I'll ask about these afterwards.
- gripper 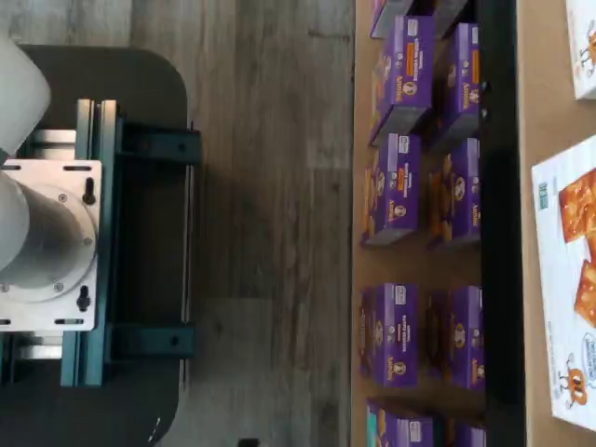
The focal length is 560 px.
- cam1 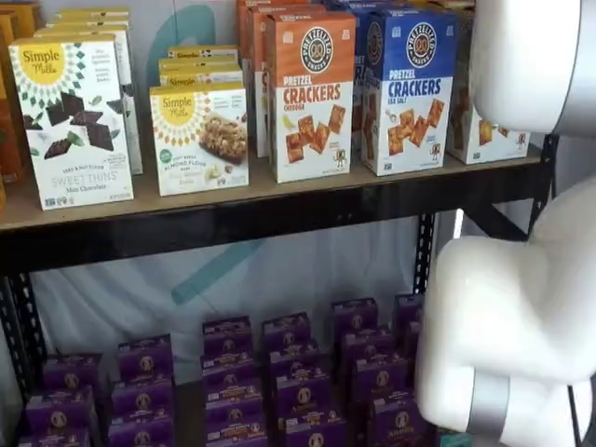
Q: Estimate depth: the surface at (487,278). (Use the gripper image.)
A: It's roughly 0.377 meters from the lens.
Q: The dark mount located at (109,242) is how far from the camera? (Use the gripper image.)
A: Somewhere near 0.631 meters.
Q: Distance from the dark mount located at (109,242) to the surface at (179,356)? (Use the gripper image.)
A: Close to 0.154 meters.
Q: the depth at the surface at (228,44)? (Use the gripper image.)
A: I'd say 1.092 meters.
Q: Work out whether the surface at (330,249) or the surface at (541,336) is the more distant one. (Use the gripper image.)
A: That's the surface at (330,249).
